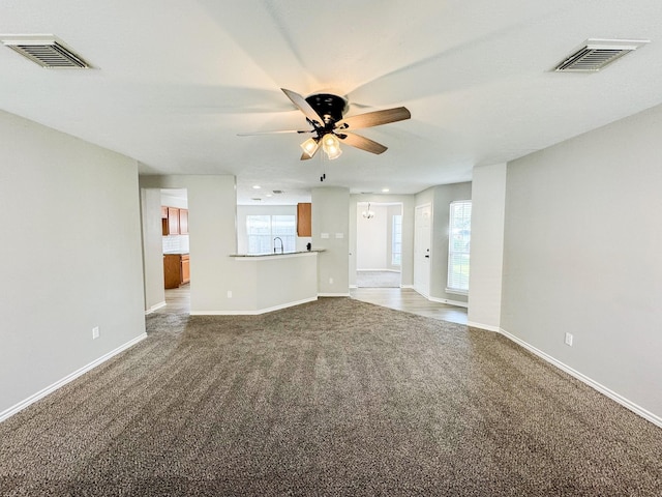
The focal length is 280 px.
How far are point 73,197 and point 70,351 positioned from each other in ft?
5.05

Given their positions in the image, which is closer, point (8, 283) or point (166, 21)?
point (166, 21)

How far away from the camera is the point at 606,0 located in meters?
1.18

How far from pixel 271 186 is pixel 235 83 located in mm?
4219

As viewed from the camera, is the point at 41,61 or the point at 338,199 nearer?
the point at 41,61

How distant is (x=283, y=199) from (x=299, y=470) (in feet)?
23.3

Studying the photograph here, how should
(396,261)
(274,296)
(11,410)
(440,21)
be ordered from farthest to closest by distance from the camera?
(396,261) > (274,296) > (11,410) > (440,21)

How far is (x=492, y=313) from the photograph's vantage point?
416cm

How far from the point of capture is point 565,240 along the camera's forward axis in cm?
298

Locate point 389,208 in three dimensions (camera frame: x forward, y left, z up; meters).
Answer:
(10.13, -2.10, 1.43)

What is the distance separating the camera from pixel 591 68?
166 cm

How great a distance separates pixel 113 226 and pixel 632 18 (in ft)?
15.1

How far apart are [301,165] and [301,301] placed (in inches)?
112

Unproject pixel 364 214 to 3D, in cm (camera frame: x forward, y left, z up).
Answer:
(1032, -123, 123)

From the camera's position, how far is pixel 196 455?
1.82 m

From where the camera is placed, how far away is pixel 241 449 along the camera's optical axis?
73.4 inches

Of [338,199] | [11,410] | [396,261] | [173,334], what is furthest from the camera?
[396,261]

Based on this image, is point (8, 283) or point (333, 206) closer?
point (8, 283)

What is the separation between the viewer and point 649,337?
221 centimetres

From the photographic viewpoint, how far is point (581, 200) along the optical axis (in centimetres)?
279

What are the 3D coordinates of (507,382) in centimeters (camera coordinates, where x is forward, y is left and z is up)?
(271, -170, -129)

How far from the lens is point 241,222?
982 centimetres

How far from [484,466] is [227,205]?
4.58m
